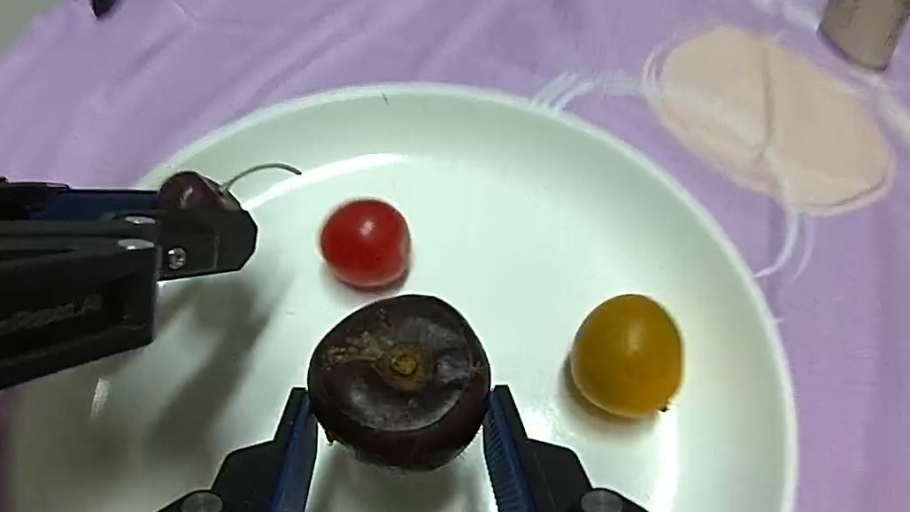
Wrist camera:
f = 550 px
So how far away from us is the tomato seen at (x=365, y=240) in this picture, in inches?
7.1in or so.
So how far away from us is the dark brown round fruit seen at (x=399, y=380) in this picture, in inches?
4.3in or so.
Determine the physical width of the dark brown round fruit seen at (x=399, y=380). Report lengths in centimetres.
Around 3.8cm across.
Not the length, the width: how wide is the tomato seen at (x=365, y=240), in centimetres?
I'd put it at 3.1cm.
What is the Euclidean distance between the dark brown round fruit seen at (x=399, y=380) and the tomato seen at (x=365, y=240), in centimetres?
That's roughly 7.8cm.
